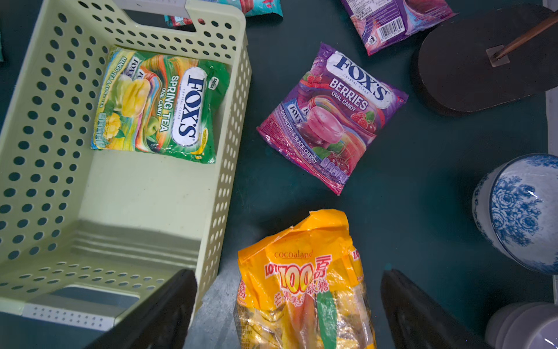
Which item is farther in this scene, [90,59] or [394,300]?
[90,59]

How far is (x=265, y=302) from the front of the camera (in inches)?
7.78

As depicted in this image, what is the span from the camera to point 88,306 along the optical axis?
0.176m

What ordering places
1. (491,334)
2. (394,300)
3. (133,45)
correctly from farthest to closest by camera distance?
(133,45) > (491,334) > (394,300)

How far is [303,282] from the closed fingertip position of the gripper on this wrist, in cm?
12.3

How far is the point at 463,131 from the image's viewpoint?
11.04 inches

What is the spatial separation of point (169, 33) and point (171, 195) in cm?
19.2

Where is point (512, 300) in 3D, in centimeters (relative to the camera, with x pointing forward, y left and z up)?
(25.1, -29.4, -15.7)

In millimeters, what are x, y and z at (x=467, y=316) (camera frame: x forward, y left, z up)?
(249, -233, -173)

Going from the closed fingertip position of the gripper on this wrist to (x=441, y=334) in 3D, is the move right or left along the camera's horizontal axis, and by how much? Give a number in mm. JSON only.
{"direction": "right", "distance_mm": 41}

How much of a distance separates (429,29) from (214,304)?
0.478 m

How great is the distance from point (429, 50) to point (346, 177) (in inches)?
8.15

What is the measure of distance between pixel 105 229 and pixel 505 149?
558 mm

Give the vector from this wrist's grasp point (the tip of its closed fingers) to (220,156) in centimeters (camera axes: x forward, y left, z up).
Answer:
(9.3, 6.3, 6.4)

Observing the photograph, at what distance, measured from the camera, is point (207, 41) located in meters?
0.245

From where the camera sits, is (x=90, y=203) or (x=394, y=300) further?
(x=90, y=203)

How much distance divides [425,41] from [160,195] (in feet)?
1.370

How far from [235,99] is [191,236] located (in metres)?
0.172

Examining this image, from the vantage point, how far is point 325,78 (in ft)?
0.863

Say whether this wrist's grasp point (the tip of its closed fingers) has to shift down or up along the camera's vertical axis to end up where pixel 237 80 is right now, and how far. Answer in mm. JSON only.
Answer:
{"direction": "up", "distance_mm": 140}

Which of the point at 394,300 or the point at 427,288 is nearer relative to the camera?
the point at 394,300

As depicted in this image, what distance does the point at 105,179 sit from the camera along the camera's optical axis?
0.263 metres

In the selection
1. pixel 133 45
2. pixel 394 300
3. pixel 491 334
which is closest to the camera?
pixel 394 300

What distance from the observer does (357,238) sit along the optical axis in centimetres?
26.1

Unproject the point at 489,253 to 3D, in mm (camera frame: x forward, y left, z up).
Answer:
(259, -272, -103)

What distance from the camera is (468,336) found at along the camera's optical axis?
4.9cm

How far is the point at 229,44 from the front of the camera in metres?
0.245
